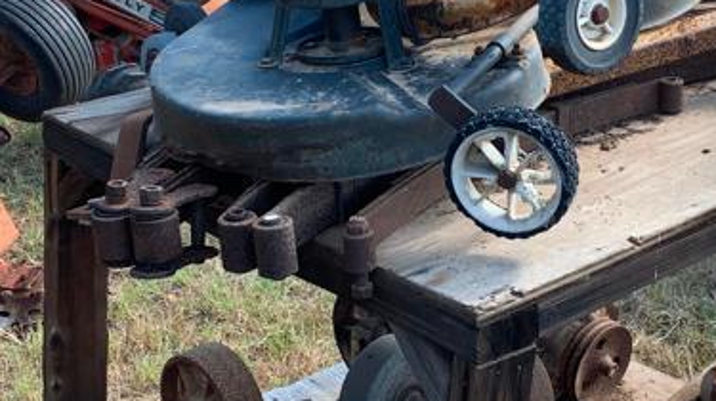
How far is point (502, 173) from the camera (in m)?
1.969
